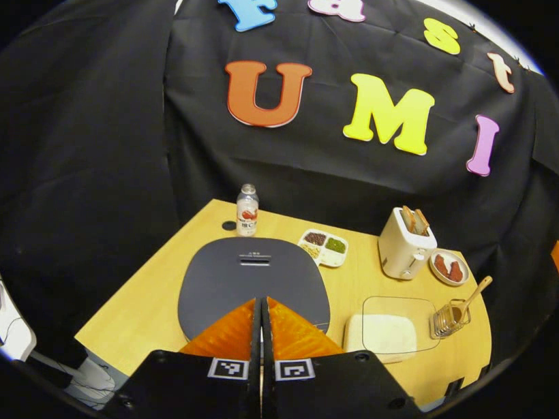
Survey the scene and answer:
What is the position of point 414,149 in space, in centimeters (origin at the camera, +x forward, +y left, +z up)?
(67.4, -51.0, 25.1)

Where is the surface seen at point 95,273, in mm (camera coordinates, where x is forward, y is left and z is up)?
(617, 746, -304)

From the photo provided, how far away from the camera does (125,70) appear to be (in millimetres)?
449

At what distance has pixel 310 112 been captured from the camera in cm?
68.3

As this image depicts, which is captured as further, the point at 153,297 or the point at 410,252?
the point at 410,252

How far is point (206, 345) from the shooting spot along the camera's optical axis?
0.08m

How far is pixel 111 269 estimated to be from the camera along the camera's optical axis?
69.0 centimetres

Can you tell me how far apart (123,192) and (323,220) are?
31.38 inches

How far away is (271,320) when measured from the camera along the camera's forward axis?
110 mm

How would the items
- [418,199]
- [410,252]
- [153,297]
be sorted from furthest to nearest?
[418,199] > [410,252] > [153,297]

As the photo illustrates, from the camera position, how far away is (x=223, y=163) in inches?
31.51

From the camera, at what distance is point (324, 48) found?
0.55 m

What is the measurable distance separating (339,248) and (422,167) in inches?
19.38

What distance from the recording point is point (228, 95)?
0.67 m

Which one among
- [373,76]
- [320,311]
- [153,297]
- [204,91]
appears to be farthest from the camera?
[204,91]

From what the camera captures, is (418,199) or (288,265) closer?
(288,265)

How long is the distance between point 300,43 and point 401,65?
14.63 inches

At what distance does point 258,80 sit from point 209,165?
1.375 ft

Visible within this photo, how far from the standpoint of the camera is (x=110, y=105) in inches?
18.81

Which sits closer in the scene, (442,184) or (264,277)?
(264,277)

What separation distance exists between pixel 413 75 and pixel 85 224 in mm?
1341

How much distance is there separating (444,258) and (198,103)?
1101 millimetres

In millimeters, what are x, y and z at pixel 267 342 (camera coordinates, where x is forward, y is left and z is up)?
(86, 5, -72)
